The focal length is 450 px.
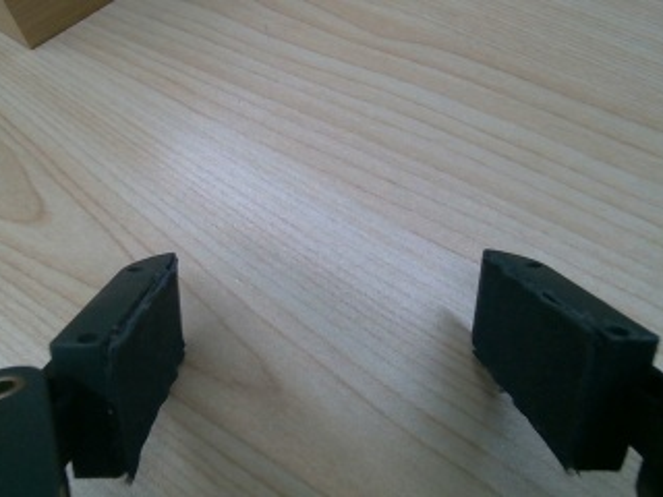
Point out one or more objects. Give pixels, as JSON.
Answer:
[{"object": "wooden box", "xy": [40, 17]}]

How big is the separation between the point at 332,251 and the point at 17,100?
114 millimetres

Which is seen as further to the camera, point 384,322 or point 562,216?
point 562,216

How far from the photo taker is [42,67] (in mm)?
144

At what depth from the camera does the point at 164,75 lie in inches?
5.75

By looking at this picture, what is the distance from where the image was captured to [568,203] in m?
0.130

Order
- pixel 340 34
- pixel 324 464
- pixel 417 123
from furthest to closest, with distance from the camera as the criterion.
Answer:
pixel 340 34 → pixel 417 123 → pixel 324 464

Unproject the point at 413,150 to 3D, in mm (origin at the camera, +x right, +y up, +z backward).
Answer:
(24, 29, -136)

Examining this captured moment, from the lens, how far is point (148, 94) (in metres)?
0.141

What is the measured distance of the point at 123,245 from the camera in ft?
0.369

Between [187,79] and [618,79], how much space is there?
0.473 ft

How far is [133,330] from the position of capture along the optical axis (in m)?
0.064

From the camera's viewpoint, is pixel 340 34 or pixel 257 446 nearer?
pixel 257 446

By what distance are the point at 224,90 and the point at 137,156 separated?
37 mm

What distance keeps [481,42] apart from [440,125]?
0.152 feet

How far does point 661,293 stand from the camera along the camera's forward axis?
0.387 feet

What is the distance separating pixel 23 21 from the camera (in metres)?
0.141

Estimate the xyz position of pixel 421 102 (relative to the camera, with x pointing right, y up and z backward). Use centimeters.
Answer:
(2.8, 4.7, -14.7)
